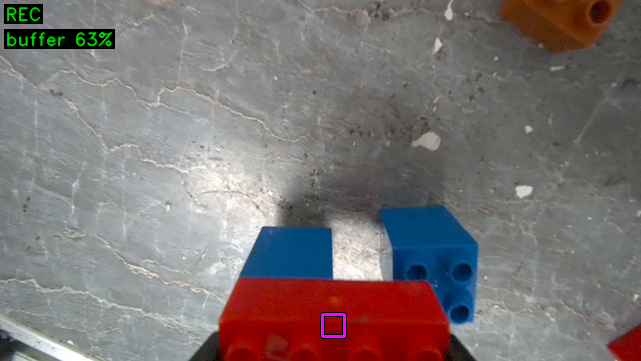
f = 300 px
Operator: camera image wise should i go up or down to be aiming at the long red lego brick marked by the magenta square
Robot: up
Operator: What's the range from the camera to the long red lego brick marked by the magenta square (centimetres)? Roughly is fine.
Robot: 8
